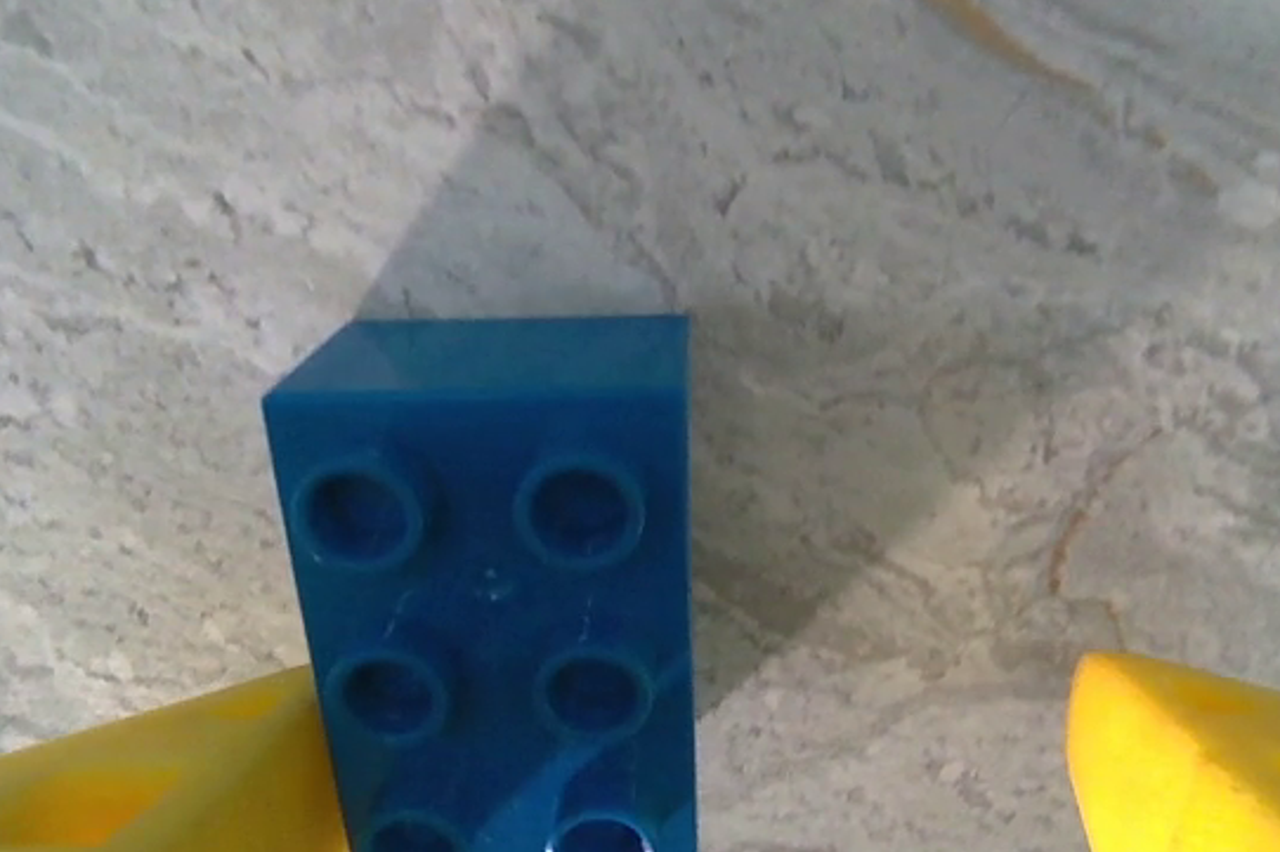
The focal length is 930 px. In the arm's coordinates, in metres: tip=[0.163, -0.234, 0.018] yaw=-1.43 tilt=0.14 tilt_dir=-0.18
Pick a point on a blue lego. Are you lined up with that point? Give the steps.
Blue lego: pixel (480, 473)
Spot straight below the gripper: (716, 706)
Gap right in the image ~ -0.018 m
Gap up in the image ~ 0.033 m
Image right, in the arm's axes = (cos(yaw), sin(yaw)) = (cos(-1.43), sin(-1.43)) = (0.140, -0.990)
Image up, in the arm's axes = (-sin(yaw), cos(yaw)) = (0.990, 0.140)
Move = gap right * image right + gap up * image up = -0.018 * (0.140, -0.990) + 0.033 * (0.990, 0.140) = (0.030, 0.022) m
Goal = tip + move = (0.163, -0.234) + (0.030, 0.022) = (0.193, -0.212) m
Length of the move = sqrt(0.030**2 + 0.022**2) = 0.037 m
Lined up (within 0.02 m)? 0.037 >= 0.02, so no
